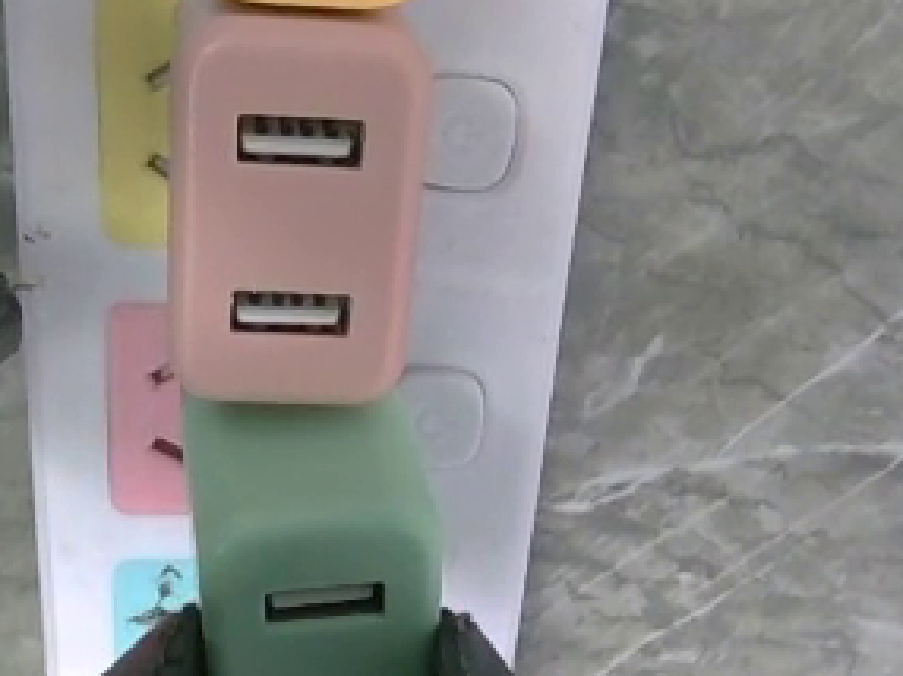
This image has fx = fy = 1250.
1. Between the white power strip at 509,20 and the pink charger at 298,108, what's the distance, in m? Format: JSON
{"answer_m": 0.053}
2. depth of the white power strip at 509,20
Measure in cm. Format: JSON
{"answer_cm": 16.1}
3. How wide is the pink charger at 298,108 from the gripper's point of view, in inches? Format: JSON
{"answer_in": 1.0}
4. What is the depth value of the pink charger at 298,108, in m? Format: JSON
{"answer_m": 0.121}
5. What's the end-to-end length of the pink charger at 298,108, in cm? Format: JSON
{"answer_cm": 4.0}
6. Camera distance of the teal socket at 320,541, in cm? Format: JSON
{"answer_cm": 12.7}
